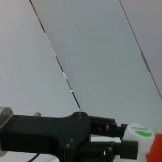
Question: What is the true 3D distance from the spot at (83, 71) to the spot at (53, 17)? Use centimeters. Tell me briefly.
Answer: Around 20.0 centimeters, point to point.

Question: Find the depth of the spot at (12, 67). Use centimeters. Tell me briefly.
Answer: 87.4 centimeters, roughly.

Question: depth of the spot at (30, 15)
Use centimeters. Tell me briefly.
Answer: Depth: 91.9 centimeters.

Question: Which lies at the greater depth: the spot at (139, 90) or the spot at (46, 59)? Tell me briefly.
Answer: The spot at (46, 59) is further.

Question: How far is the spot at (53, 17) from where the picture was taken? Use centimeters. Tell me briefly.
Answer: Approximately 85.9 centimeters.

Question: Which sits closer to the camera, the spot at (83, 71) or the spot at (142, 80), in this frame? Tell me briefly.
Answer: Looks like the spot at (142, 80).

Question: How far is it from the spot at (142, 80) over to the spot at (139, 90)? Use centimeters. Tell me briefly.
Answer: About 2.9 centimeters.

